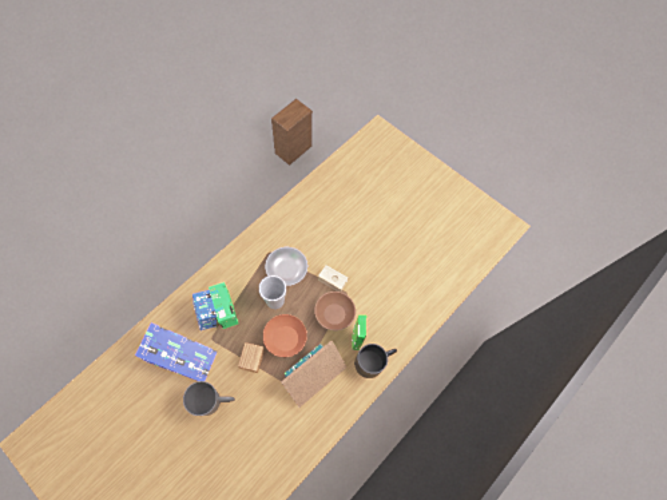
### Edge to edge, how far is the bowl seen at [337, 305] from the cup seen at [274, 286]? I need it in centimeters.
~8.7cm.

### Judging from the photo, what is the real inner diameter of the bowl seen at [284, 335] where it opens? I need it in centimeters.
~11.5cm.

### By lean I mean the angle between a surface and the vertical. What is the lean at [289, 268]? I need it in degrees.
~89 degrees.

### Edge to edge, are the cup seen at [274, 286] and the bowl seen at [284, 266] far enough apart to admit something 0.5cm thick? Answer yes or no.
Yes.

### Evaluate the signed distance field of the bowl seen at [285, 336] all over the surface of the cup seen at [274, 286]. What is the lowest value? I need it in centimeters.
~2.8cm.

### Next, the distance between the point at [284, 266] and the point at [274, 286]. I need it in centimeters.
~9.1cm.

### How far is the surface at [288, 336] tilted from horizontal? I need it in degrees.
~1 degree.

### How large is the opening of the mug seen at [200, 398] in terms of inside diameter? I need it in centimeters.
~7.9cm.

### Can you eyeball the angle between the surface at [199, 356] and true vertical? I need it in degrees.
~61 degrees.

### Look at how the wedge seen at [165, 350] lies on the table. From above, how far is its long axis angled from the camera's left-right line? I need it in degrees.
~18 degrees.

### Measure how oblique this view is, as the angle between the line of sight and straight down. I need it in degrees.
~26 degrees.

